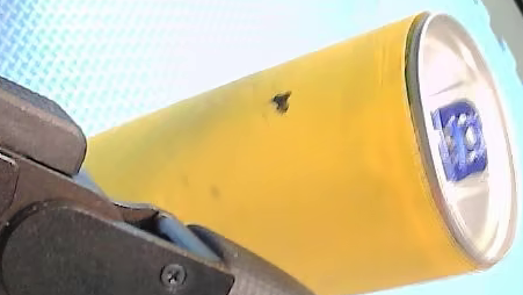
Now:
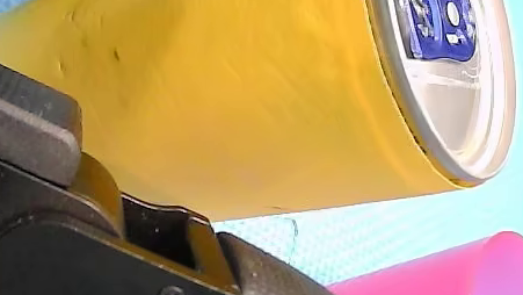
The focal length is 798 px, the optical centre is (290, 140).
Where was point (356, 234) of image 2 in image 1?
out of view
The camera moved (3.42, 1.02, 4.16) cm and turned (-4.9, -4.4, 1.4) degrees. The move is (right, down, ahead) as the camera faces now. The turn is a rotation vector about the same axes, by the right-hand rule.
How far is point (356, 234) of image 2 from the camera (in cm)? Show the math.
Match in image 1: out of view, so can't triangulate
Estimated depth: about 36.0 cm
